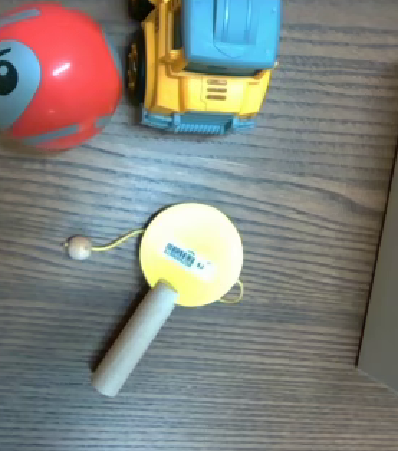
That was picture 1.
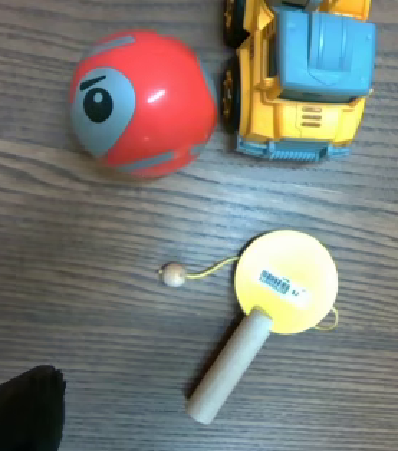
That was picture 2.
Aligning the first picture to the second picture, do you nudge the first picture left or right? Right
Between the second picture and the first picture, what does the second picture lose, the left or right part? Right
